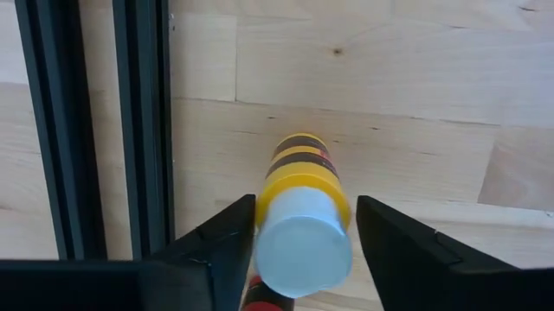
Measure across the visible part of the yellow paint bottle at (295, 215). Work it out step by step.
True size: about 3.2 cm
Opposite edges: (256, 216), (351, 214)
Apparent size = sqrt((351 - 256)^2 + (216 - 214)^2) = 95 px
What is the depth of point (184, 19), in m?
0.157
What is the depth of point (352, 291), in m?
0.191
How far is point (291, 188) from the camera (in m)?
0.094
